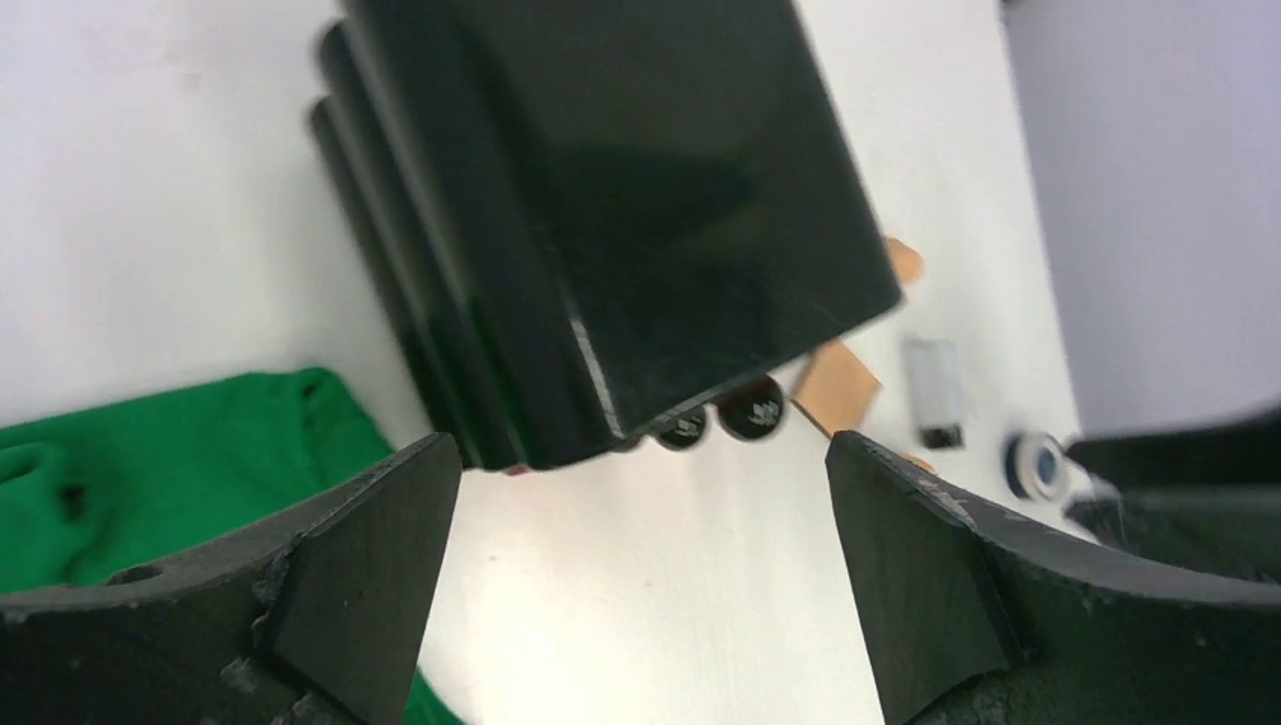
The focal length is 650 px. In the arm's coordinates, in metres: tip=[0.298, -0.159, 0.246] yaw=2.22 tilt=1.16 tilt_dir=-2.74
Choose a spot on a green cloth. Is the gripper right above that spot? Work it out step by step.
Green cloth: at (135, 476)
Going straight down, the gripper lands at: (431, 479)
Offset right in the image ≈ -0.126 m
Offset up in the image ≈ 0.000 m
Image right, in the arm's axes = (cos(yaw), sin(yaw)) = (cos(2.22), sin(2.22)) = (-0.605, 0.797)
Image up, in the arm's axes = (-sin(yaw), cos(yaw)) = (-0.797, -0.605)
Move = offset right · image right + offset up · image up = -0.126 · (-0.605, 0.797) + 0.000 · (-0.797, -0.605) = (0.076, -0.100) m
Target = tip + move = (0.298, -0.159) + (0.076, -0.100) = (0.374, -0.259) m
Length of the move = √(0.076² + (-0.100)²) = 0.126 m
Lined up (within 0.02 m)? 0.126 ≥ 0.02, so no
